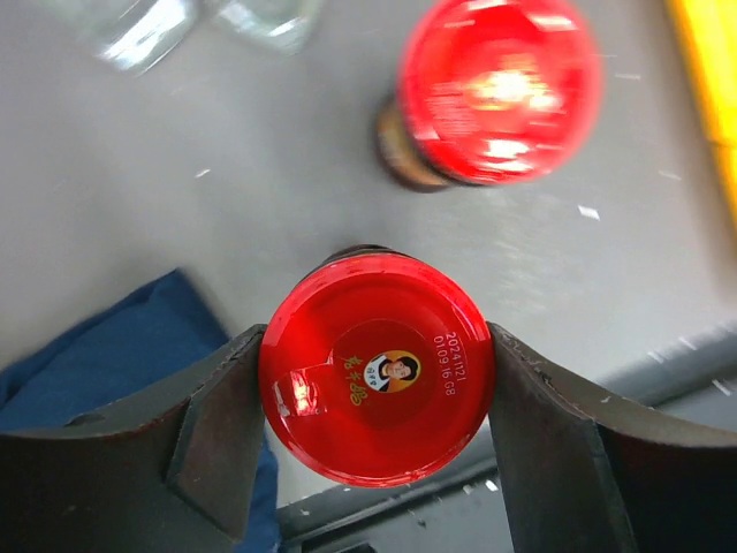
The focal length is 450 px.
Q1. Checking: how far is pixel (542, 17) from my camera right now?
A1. 149 millimeters from the camera.

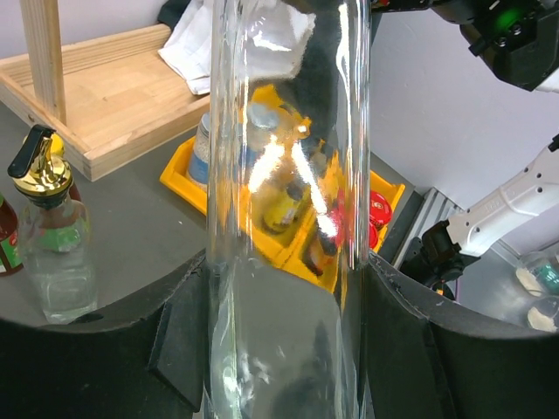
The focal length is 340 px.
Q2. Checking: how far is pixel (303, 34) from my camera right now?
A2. 108 millimeters from the camera.

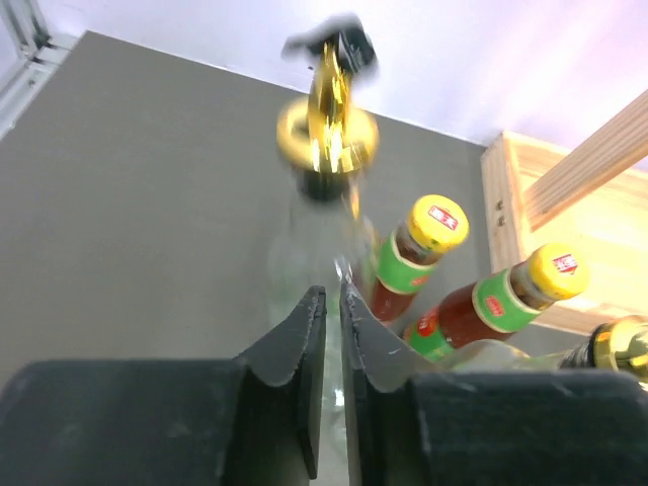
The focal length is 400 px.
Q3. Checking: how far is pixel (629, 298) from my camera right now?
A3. 479 millimeters from the camera.

